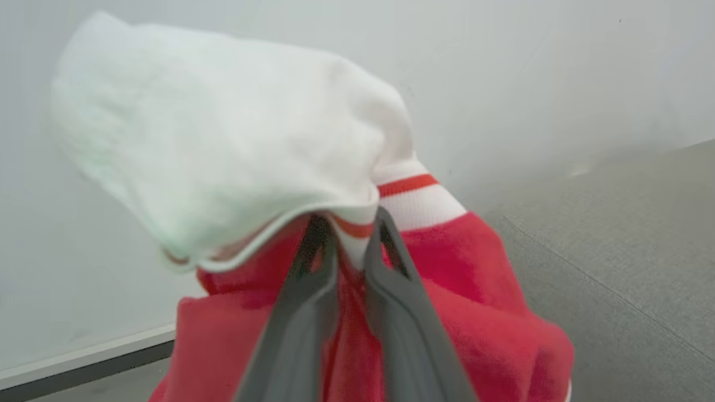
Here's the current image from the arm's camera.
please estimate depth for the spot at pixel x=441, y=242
112 mm

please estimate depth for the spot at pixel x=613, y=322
422 mm

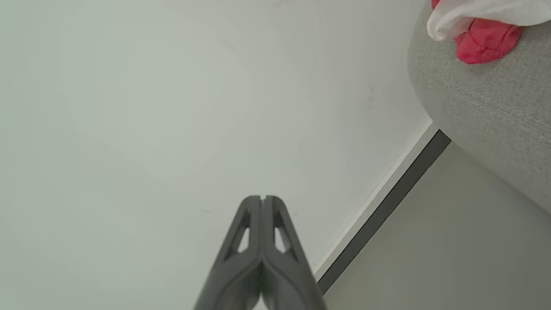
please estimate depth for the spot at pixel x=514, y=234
530 mm

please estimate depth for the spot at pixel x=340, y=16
599 mm

